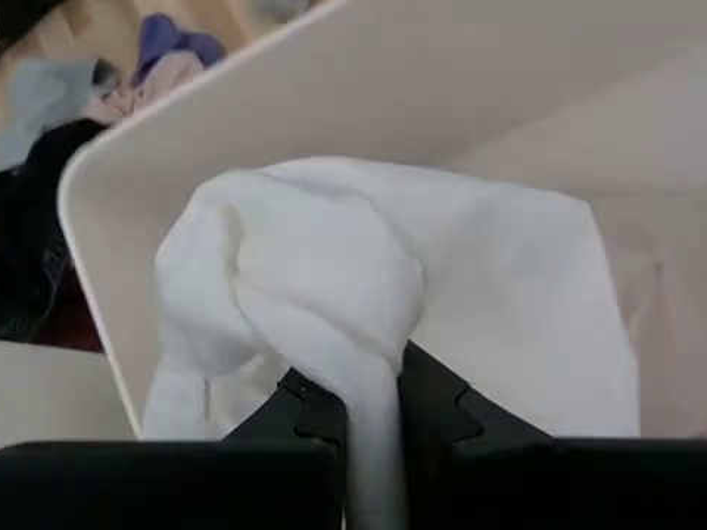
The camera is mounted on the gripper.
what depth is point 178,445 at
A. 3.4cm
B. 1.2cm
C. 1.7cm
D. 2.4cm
A
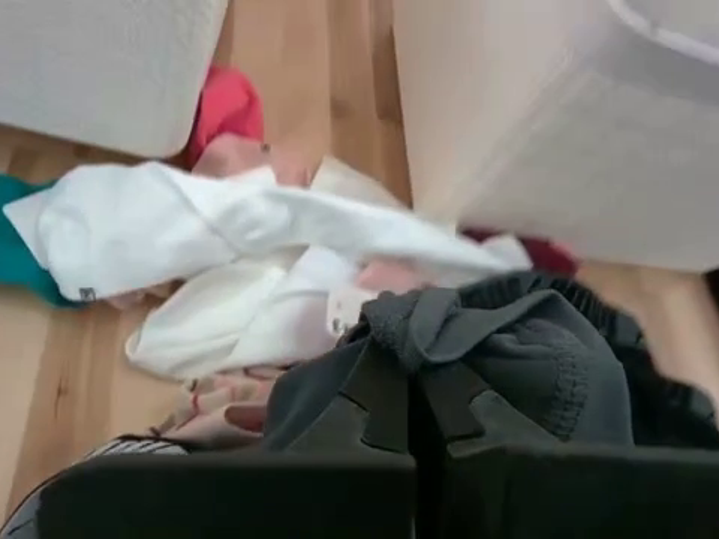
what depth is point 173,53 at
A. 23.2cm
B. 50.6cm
A
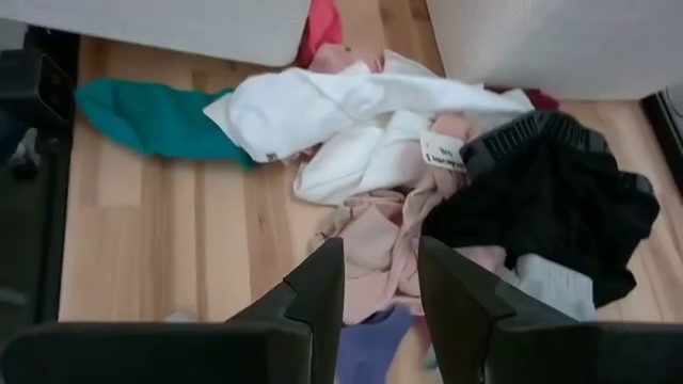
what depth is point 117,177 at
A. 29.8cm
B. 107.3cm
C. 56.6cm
A
